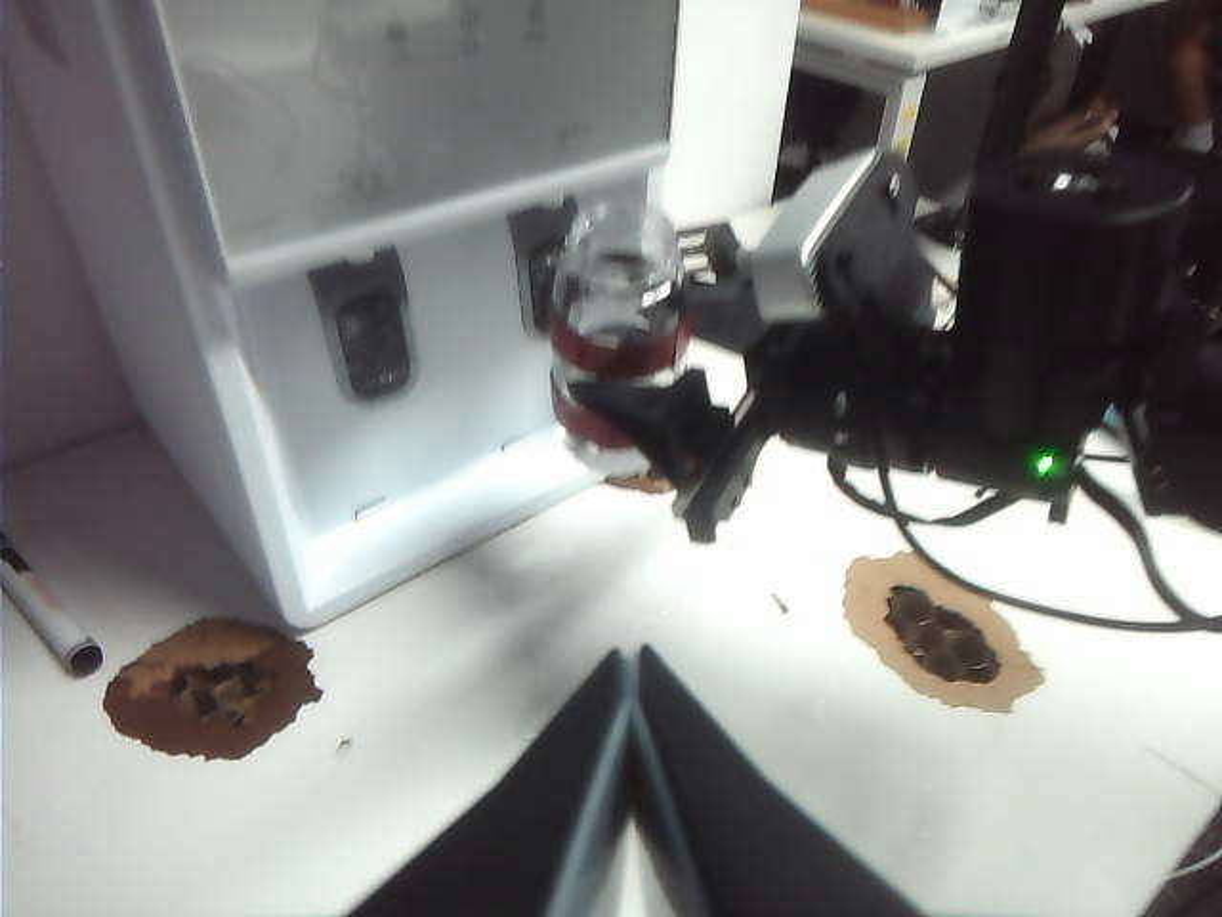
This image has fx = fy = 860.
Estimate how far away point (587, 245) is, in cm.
35.9
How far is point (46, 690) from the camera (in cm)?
46.1
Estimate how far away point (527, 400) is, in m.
0.564
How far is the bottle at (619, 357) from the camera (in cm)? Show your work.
True size ≈ 12.3 cm
Endpoints: (619, 205), (619, 476)
Size in the image = 476 − 205 = 271 px
Distance = focal length × true size / size in the image = 860 × 12.3 / 271 = 39.0 cm
